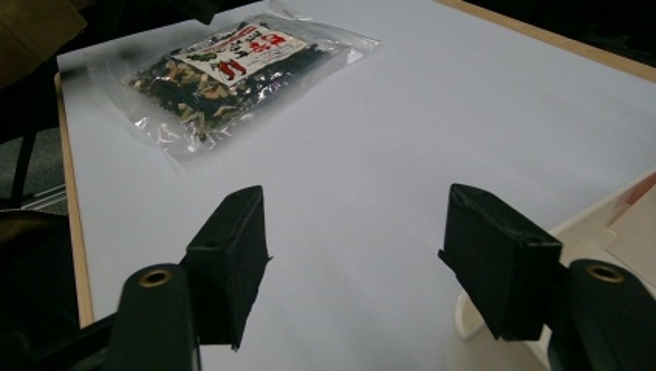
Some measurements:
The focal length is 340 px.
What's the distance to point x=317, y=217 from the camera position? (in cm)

24

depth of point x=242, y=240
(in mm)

77

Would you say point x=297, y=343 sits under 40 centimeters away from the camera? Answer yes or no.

yes

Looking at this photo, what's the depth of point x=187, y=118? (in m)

0.31

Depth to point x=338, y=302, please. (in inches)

8

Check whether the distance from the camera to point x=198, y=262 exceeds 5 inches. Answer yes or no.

no

